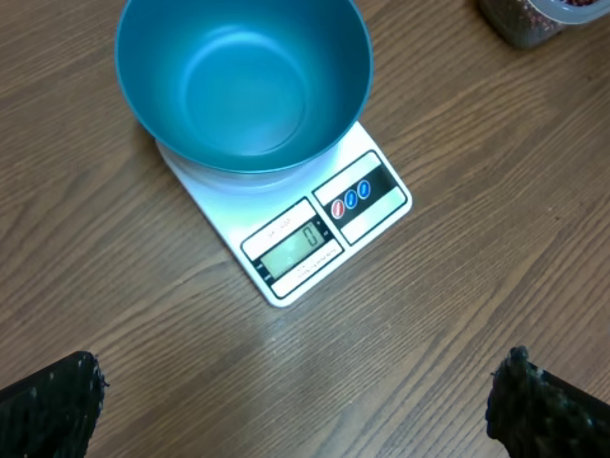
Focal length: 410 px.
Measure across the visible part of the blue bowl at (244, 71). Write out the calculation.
True size ≈ 15.8 cm
Edge pixels: (121, 86), (370, 86)
Size in the image = 370 - 121 = 249 px
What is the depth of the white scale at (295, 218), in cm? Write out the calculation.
True size ≈ 14.9 cm
Edge pixels: (217, 230), (360, 126)
Size in the image = √((360 - 217)² + (230 - 126)²) = 177 px
Depth = focal length × true size / size in the image = 410 × 14.9 / 177 = 34.5 cm
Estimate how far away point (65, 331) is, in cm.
31.1
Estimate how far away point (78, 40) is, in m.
0.360
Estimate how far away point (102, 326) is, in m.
0.316
